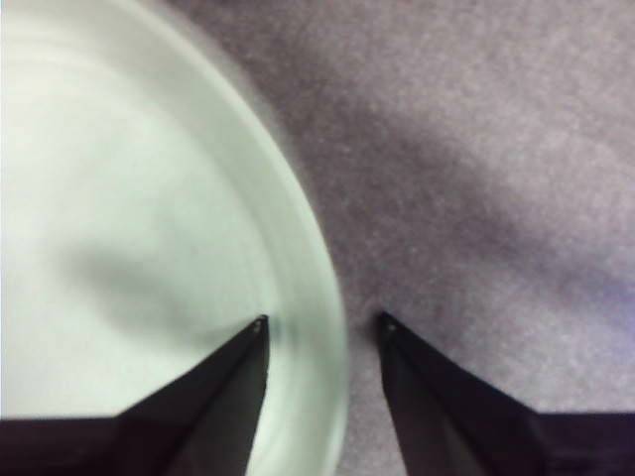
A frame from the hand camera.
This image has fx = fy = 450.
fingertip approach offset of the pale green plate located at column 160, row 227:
0.014 meters
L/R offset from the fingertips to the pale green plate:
left: 0.050 meters
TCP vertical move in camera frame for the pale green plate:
up
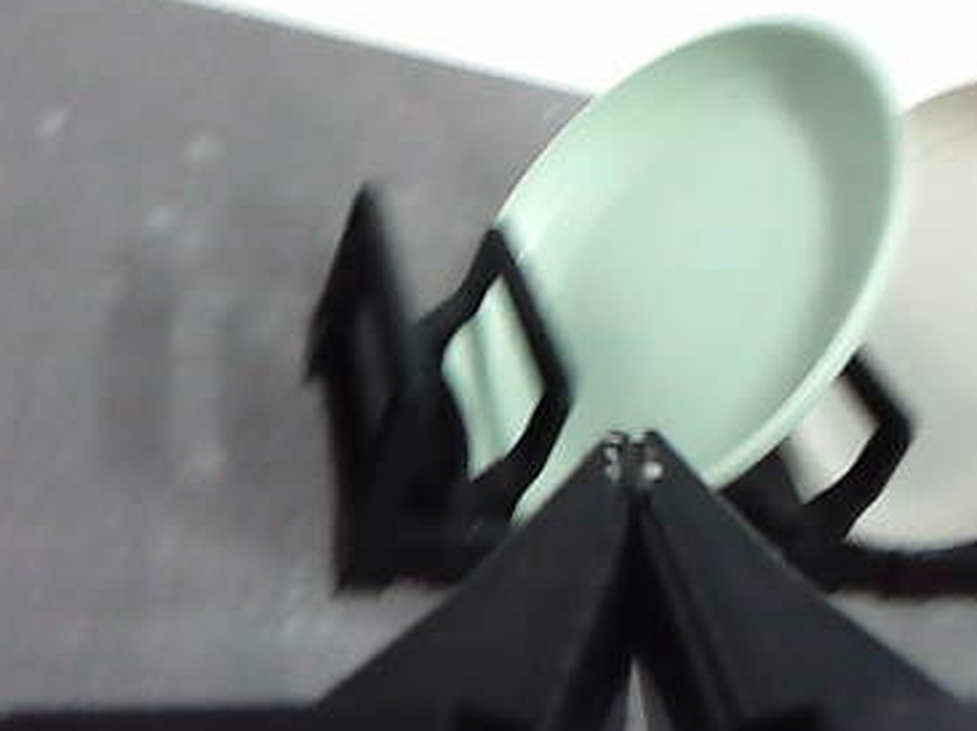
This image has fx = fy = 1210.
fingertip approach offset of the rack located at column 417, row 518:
0.213 meters
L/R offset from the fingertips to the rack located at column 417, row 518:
left: 0.068 meters
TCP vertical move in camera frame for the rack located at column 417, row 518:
down
